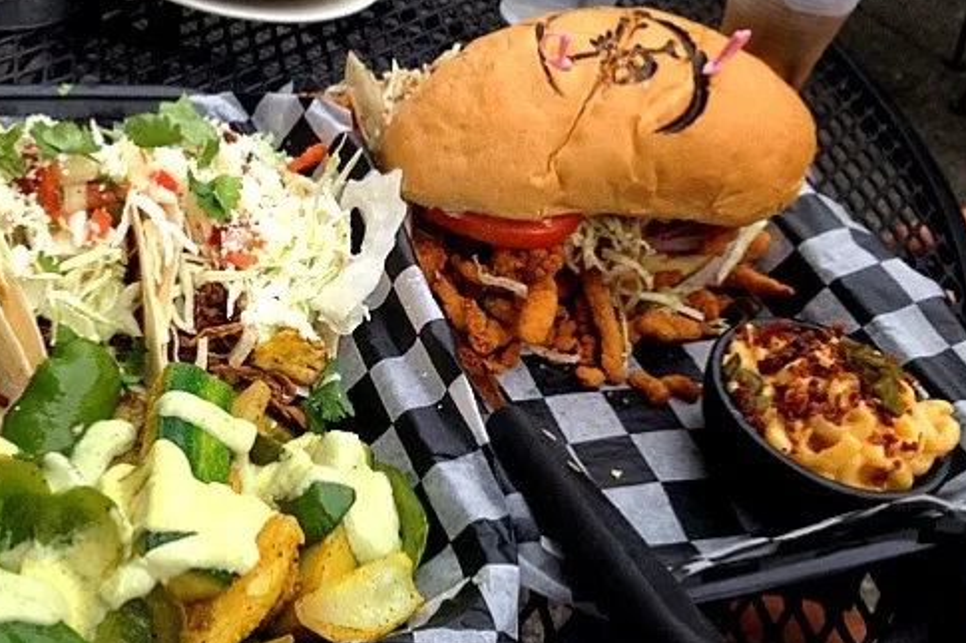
> Estimate the physical length of the sandwich roll from the picture. Use centimetres. No need to be exact.
19 centimetres
> Give me the width of the sandwich roll, please. Use centimetres. No need to be exact.
9 centimetres
> What width must the gripper clear to close on the black bowl (centimetres)? No need to be exact.
8 centimetres
> Distance of the sandwich roll from the lens (centimetres)? No need to be exact.
77 centimetres
